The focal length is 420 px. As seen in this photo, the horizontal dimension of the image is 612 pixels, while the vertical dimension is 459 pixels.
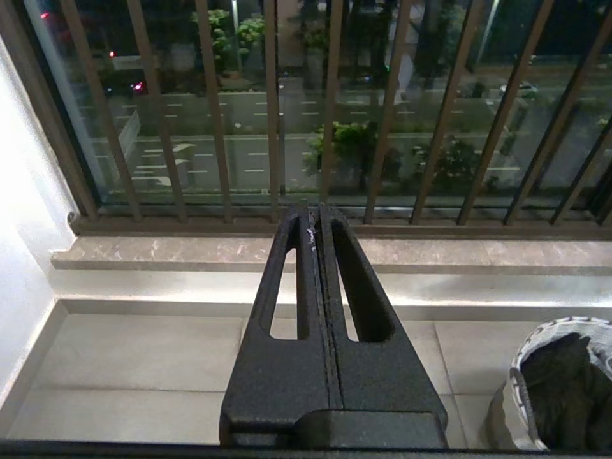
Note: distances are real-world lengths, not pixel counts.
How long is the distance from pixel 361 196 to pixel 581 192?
580mm

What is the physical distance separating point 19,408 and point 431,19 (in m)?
1.335

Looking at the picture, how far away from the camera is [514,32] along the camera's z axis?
2.690 feet

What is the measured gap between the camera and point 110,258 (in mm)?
1063

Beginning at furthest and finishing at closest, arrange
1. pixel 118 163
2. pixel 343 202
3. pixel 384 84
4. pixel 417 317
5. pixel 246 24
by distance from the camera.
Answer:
pixel 417 317
pixel 343 202
pixel 118 163
pixel 384 84
pixel 246 24

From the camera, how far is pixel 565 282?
1.184 m

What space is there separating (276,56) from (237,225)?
446 millimetres

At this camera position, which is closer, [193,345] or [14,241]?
[14,241]

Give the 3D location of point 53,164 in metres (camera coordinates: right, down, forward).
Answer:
(-0.625, -0.162, 0.984)

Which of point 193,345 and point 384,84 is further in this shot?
point 193,345

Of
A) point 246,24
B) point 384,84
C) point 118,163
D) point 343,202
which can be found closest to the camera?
point 246,24

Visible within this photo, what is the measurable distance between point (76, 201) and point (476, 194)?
1.029 metres

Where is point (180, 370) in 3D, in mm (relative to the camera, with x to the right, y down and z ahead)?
(-350, 388, 1128)

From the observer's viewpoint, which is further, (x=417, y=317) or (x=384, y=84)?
(x=417, y=317)

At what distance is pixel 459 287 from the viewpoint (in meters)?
1.194

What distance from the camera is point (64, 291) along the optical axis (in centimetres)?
118.2

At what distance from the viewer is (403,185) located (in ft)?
3.508

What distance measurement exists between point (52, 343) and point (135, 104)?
29.95 inches

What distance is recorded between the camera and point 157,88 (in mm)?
875

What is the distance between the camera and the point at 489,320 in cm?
128.0

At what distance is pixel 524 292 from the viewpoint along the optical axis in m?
1.213

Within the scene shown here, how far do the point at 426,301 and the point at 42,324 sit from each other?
3.607 ft

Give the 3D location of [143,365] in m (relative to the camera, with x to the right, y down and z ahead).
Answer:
(-0.455, 0.380, 1.132)
